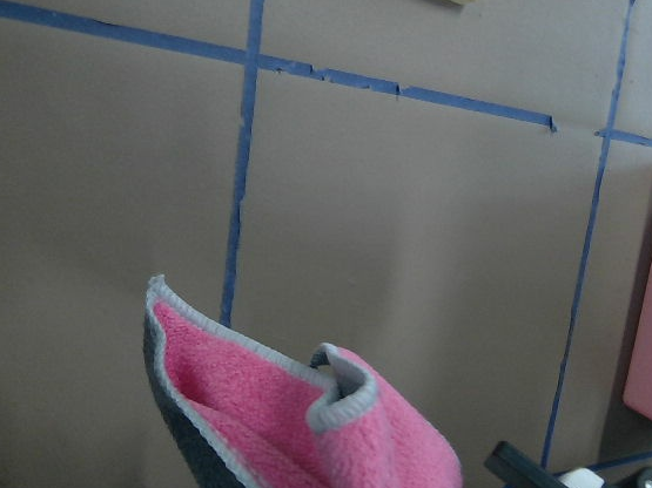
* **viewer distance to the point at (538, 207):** 21.5 inches
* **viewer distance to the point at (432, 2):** 17.8 inches
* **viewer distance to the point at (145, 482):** 16.1 inches
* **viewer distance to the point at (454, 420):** 21.4 inches
